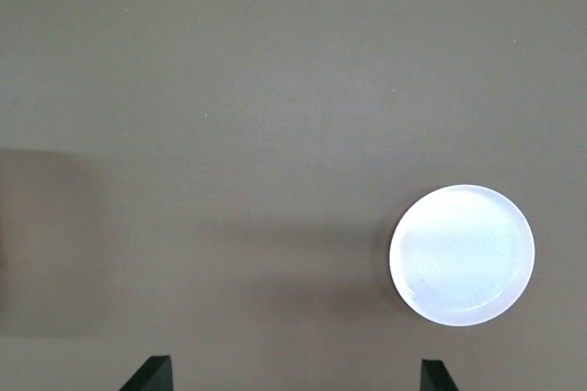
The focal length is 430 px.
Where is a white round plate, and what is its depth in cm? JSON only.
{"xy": [462, 243], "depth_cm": 55.2}
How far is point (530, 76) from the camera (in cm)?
52.7
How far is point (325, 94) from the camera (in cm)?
53.5
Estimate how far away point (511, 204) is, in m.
0.529
